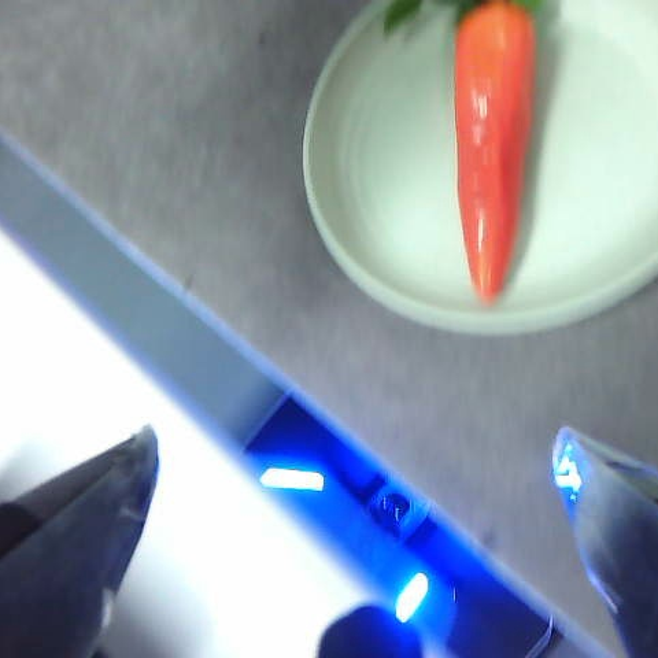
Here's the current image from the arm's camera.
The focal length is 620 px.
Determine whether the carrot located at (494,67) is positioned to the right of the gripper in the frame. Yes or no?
yes
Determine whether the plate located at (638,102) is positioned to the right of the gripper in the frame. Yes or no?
yes
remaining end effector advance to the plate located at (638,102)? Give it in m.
0.193 m
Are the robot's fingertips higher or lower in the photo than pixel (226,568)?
higher
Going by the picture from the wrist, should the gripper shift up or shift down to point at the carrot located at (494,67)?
up
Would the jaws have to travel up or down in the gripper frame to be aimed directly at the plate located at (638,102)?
up
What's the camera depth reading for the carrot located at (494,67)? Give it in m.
0.279 m
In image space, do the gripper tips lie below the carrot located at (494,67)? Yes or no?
yes
